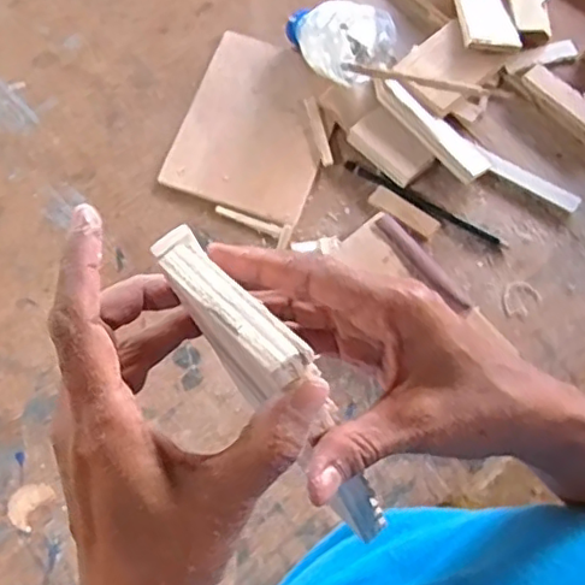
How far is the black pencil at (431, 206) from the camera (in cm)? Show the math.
Opposite edges: (345, 161), (502, 248)
Physical size across the line of sight ≈ 15.2 cm
Size in pixels = sqrt((502 - 345)^2 + (248 - 161)^2) = 179 px
Focal length ≈ 700 px
Depth = focal length * physical size / size in pixels = 700 * 15.2 / 179 = 59.4 cm
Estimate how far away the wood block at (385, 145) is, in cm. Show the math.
Opposite edges: (360, 119), (420, 176)
Physical size across the line of sight ≈ 7.2 cm
Size in pixels = sqrt((420 - 360)^2 + (176 - 119)^2) = 83 px
Depth = focal length * physical size / size in pixels = 700 * 7.2 / 83 = 60.7 cm
